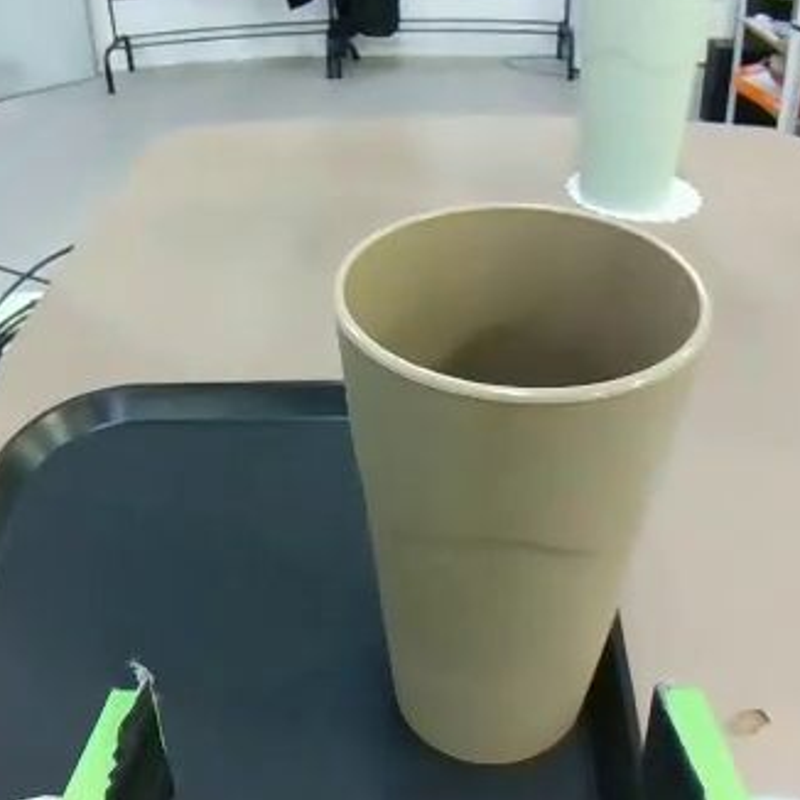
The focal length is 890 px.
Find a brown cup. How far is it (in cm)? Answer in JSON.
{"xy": [519, 339], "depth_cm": 24.8}
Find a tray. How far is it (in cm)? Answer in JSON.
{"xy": [170, 528], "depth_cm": 36.4}
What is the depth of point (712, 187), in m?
0.616
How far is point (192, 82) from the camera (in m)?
3.576
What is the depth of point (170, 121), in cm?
319.5
